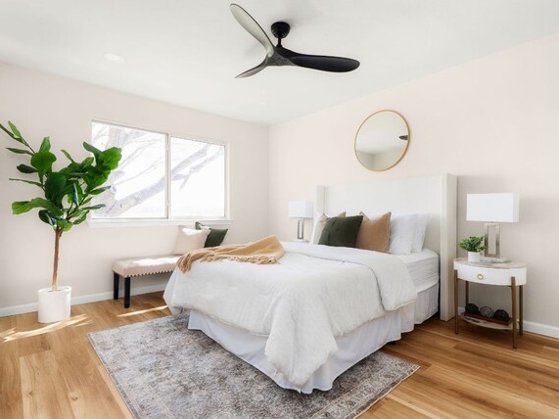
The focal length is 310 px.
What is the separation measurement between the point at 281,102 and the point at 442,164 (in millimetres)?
2206

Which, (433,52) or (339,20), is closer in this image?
(339,20)

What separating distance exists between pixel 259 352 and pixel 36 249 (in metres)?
2.86

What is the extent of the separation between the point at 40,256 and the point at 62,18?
2.40 metres

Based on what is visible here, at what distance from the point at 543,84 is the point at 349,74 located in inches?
68.6

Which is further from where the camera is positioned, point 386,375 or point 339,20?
point 339,20

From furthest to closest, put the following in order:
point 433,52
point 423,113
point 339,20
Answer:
point 423,113, point 433,52, point 339,20

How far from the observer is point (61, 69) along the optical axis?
11.0 feet

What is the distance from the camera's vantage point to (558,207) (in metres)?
2.60

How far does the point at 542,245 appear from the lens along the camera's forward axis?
270 centimetres

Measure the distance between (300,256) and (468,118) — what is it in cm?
221

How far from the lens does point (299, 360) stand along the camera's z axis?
1695mm

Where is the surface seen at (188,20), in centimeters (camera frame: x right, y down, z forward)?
(-71, -148, 247)

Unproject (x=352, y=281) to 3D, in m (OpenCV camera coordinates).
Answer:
(0.50, 0.49, 2.12)

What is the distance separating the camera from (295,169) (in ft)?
16.6

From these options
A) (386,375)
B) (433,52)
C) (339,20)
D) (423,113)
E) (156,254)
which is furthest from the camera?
(156,254)

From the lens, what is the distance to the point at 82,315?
10.6 feet

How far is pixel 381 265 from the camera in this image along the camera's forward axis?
94.2 inches

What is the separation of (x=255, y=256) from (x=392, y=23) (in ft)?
7.13

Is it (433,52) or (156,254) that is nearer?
(433,52)

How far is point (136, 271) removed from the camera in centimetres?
352

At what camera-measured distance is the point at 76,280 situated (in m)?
3.64

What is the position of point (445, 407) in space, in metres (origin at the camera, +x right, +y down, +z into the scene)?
(0.91, 1.08, 1.70)
